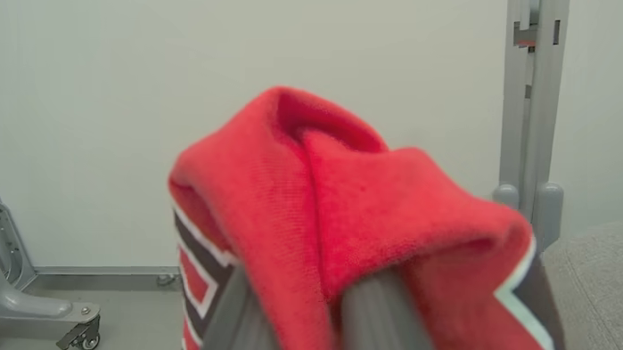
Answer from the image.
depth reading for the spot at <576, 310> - 36.8 cm
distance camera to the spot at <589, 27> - 57.6 cm
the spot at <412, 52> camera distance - 62.2 cm
